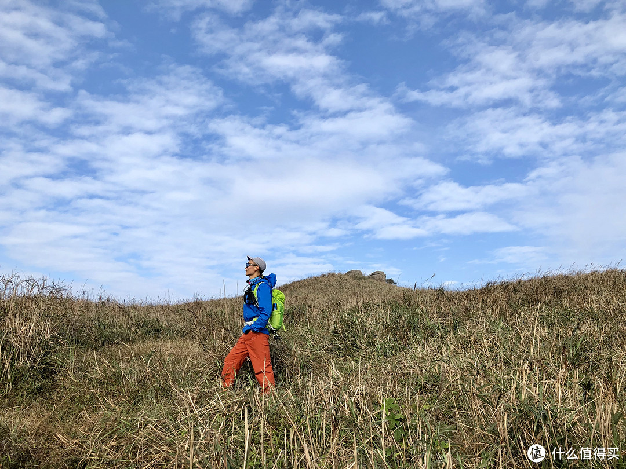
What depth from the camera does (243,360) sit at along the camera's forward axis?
19.3 feet

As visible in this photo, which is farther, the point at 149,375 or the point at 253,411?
the point at 149,375

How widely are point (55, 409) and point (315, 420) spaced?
3909 mm

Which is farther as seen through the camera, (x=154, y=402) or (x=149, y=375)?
(x=149, y=375)

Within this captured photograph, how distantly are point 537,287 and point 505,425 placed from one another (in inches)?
326

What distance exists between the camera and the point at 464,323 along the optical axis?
7723 mm

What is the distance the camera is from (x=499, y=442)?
11.0ft

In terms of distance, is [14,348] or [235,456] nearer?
[235,456]

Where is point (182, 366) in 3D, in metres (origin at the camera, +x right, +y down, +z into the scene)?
(-2.04, 2.06, 6.11)

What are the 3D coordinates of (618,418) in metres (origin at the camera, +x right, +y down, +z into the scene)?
(2.50, 1.51, 3.20)

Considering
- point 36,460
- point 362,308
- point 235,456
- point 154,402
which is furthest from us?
point 362,308

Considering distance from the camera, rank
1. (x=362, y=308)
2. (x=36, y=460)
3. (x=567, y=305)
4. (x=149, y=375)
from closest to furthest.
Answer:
(x=36, y=460)
(x=149, y=375)
(x=567, y=305)
(x=362, y=308)

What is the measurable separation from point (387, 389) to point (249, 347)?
2.14 metres

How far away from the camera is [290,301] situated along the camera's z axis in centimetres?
1370

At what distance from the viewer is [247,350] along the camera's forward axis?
573 centimetres

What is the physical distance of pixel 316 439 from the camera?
322 cm

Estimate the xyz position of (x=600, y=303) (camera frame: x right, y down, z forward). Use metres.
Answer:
(5.73, 1.37, 7.79)

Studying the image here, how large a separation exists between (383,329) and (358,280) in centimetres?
1585

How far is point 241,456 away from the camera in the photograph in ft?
10.8

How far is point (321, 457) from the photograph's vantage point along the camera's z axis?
123 inches

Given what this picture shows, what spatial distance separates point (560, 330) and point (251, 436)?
5212 millimetres

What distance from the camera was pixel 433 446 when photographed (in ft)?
10.9

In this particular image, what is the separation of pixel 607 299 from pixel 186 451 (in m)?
8.55
